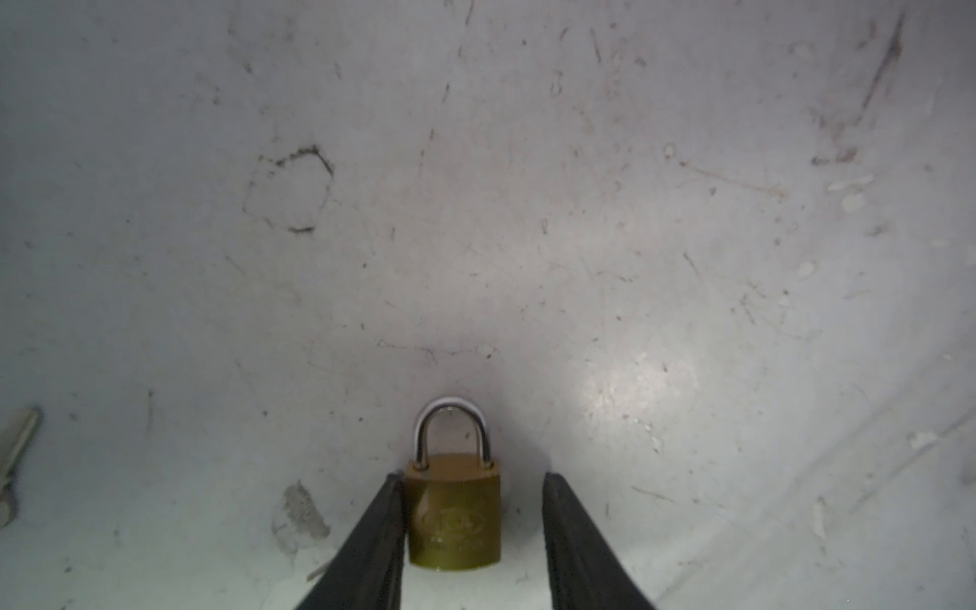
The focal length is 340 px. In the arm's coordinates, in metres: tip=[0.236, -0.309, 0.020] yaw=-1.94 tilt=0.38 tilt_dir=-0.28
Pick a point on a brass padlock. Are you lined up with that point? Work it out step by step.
Brass padlock: pixel (455, 521)
Where the gripper would land: (476, 499)
Gap right in the image ≈ -0.005 m
Gap up in the image ≈ -0.001 m
Image right, in the arm's axes = (cos(yaw), sin(yaw)) = (cos(-1.94), sin(-1.94)) = (-0.361, -0.933)
Image up, in the arm's axes = (-sin(yaw), cos(yaw)) = (0.933, -0.361)
Move = gap right · image right + gap up · image up = -0.005 · (-0.361, -0.933) + (-0.001) · (0.933, -0.361) = (0.001, 0.005) m
Target = tip + move = (0.236, -0.309) + (0.001, 0.005) = (0.237, -0.304) m
Length of the move = √(0.001² + 0.005²) = 0.005 m
Lined up (within 0.02 m)? 0.005 < 0.02, so yes
